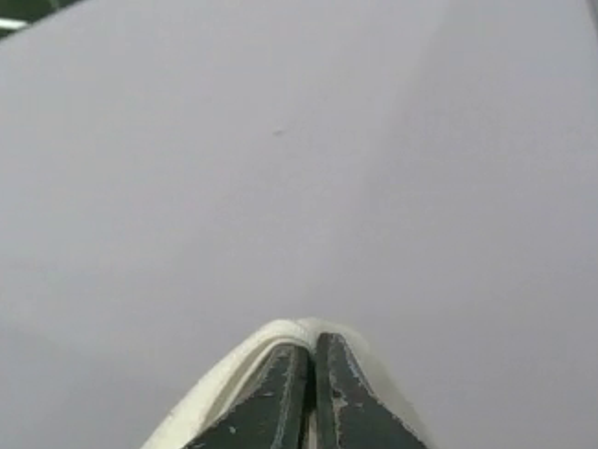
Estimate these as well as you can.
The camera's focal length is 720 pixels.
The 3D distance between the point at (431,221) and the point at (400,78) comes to 17 centimetres.
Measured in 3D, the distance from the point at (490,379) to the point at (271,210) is 34 centimetres.
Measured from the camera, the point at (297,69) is 84 centimetres away.
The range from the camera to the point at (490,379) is 88 centimetres.
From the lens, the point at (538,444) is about 88 centimetres away.
